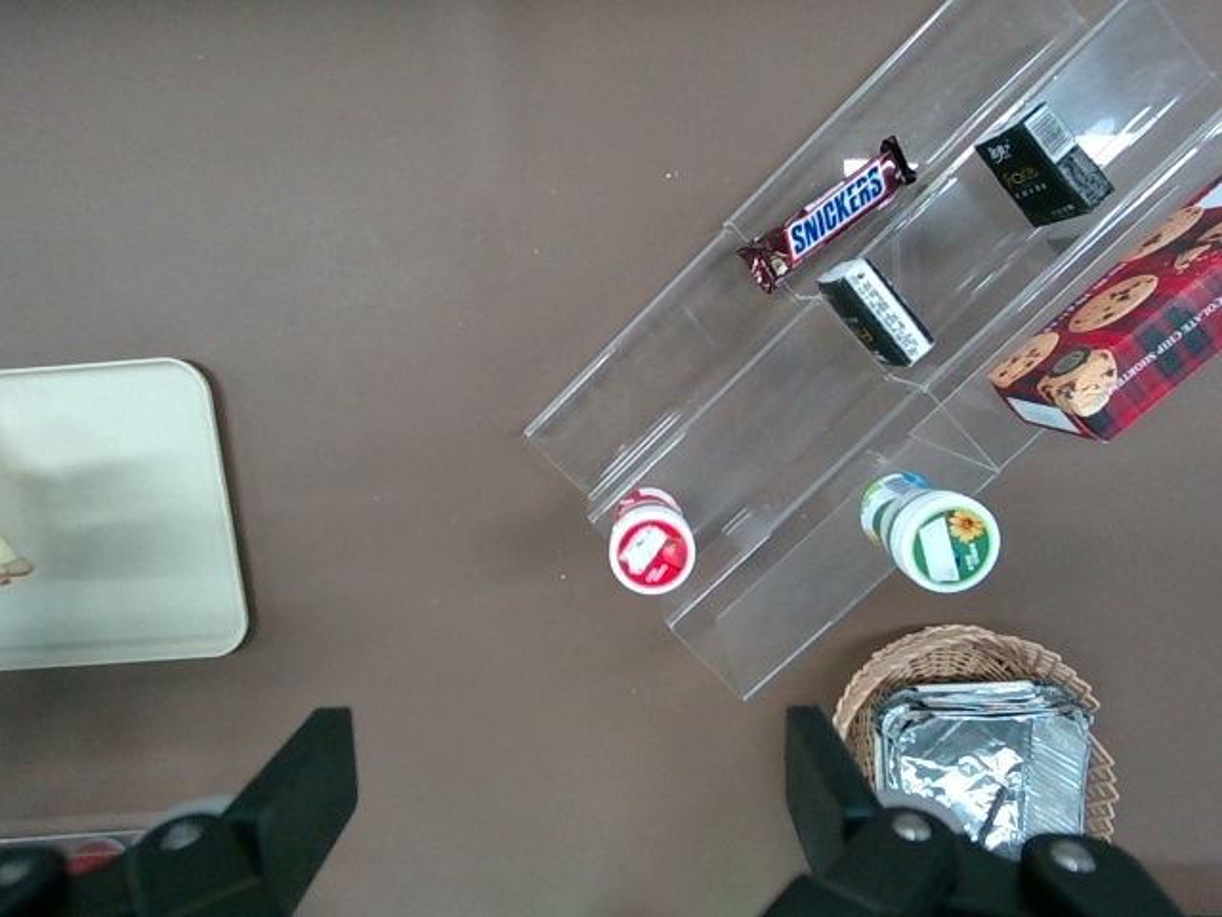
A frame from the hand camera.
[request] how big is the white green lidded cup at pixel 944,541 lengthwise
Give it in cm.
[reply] 7.9
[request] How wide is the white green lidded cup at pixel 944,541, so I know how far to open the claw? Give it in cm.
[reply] 4.8
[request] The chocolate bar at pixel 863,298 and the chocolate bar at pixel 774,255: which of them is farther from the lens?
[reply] chocolate bar at pixel 774,255
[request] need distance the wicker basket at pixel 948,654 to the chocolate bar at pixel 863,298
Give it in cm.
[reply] 34.0
